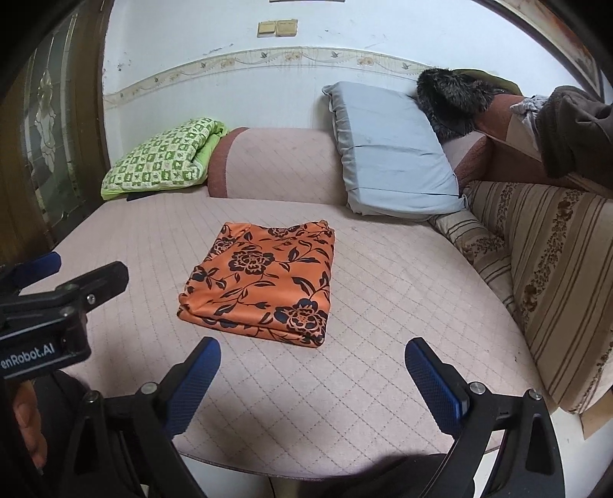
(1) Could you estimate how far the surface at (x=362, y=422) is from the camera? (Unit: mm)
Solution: That's 245 millimetres.
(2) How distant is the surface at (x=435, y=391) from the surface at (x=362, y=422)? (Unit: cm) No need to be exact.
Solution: Best guess: 22 centimetres.
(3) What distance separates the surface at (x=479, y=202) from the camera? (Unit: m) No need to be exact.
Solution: The surface at (x=479, y=202) sits about 0.56 metres away.
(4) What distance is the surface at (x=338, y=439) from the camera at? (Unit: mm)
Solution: I'd say 228 millimetres.
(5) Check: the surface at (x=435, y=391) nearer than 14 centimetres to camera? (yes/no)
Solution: yes
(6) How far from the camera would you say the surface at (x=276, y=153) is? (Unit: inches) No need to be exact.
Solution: The surface at (x=276, y=153) sits about 28 inches away.
